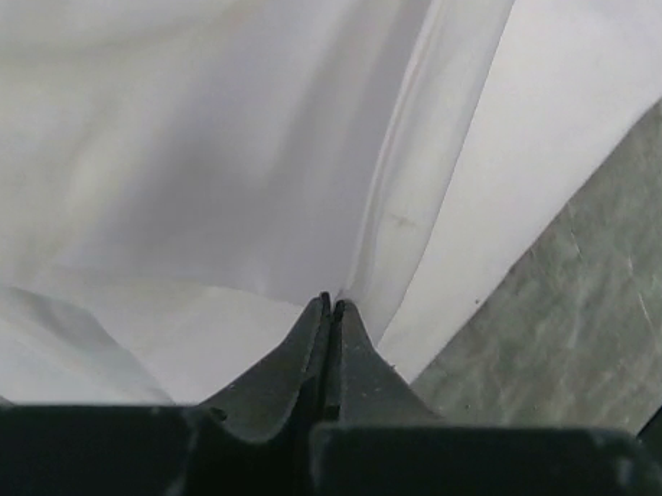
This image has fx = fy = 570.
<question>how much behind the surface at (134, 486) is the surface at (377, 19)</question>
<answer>Roughly 17.6 centimeters.</answer>
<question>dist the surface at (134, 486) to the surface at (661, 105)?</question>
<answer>Roughly 32.2 centimeters.</answer>
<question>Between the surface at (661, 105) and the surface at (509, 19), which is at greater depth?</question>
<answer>The surface at (661, 105).</answer>
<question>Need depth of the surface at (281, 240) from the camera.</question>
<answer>Roughly 22.3 centimeters.</answer>
